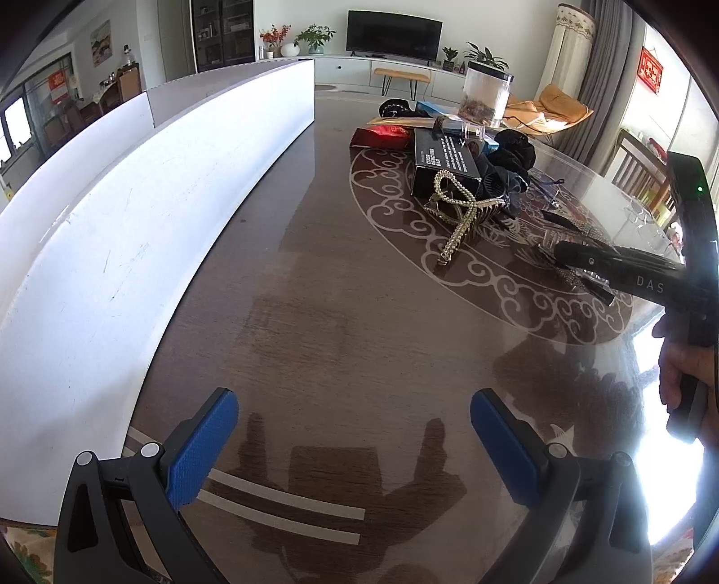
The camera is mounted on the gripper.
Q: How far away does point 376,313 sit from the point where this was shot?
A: 162 millimetres
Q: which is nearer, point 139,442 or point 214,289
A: point 139,442
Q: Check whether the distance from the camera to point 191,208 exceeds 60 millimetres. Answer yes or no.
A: yes
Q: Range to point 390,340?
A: 153 millimetres
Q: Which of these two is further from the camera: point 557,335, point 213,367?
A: point 557,335
